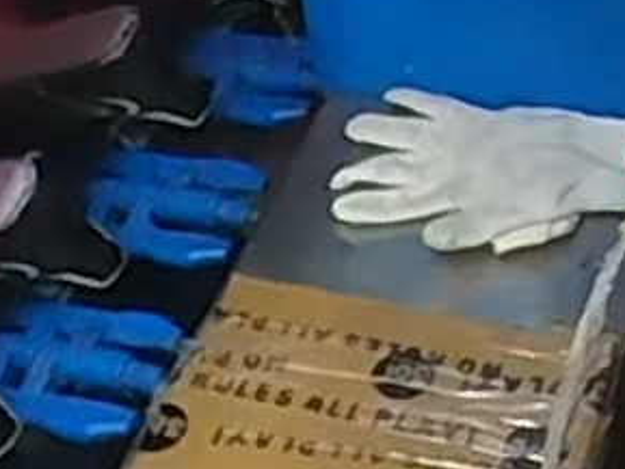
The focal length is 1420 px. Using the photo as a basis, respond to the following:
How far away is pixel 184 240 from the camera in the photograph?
3.007ft

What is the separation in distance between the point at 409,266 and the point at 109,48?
24.9cm

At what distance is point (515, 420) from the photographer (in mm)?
721

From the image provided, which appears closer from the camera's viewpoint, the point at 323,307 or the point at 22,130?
the point at 323,307

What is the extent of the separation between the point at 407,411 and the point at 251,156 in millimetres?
286

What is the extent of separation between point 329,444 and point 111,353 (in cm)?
18.1

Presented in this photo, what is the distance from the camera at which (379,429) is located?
0.734 metres

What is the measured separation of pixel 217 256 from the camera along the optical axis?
0.903 meters

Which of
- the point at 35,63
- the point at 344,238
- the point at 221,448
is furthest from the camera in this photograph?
the point at 35,63

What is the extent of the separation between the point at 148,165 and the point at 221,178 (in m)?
0.057

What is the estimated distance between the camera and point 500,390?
0.739m

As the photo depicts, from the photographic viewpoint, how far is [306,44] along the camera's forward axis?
1013 millimetres

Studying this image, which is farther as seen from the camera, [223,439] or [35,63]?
[35,63]

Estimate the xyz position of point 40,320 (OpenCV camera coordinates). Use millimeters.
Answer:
(-165, 53, 881)

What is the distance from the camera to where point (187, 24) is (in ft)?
3.378

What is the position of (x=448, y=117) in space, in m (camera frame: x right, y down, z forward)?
(0.085, -0.072, 0.874)

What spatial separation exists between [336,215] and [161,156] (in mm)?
177

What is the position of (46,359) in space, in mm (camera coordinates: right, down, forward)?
(-157, 74, 857)

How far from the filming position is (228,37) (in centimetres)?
102.7

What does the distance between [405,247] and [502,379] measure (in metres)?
0.109

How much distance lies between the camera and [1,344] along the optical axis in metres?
0.868

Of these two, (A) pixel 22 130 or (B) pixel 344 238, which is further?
(A) pixel 22 130

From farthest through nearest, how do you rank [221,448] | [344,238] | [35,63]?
[35,63], [344,238], [221,448]
